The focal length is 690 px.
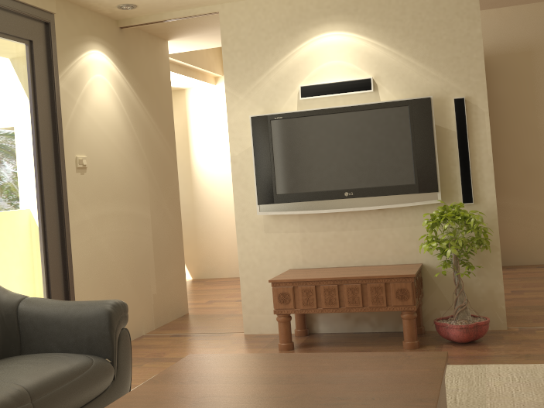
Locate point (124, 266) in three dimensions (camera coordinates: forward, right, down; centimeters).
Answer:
(553, -117, 50)

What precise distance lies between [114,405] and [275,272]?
3.11 m

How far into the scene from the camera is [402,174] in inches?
192

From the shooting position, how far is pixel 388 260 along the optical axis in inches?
199

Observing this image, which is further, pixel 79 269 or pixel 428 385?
pixel 79 269

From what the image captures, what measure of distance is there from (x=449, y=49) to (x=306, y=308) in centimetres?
210

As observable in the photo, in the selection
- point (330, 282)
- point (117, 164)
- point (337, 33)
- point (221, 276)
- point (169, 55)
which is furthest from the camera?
point (221, 276)

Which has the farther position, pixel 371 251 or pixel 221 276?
pixel 221 276

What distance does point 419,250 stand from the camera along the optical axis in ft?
15.4

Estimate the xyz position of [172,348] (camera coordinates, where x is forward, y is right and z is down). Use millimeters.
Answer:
(5160, -736, 1068)

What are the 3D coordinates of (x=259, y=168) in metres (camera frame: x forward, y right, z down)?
(5.20, -0.09, -0.27)

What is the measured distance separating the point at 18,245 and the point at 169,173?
215 centimetres

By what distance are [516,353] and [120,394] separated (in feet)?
7.82

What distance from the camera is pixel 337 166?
5.02 m

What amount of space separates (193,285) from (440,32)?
4.79m

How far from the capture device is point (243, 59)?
5318 millimetres

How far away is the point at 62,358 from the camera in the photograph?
313 centimetres

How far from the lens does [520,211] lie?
782 centimetres

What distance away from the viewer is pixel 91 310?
3383mm

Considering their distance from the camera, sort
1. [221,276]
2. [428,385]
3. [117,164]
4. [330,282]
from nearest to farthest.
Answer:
[428,385], [330,282], [117,164], [221,276]

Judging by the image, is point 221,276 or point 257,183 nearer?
point 257,183

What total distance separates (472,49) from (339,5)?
3.41ft

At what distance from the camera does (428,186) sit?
15.9ft
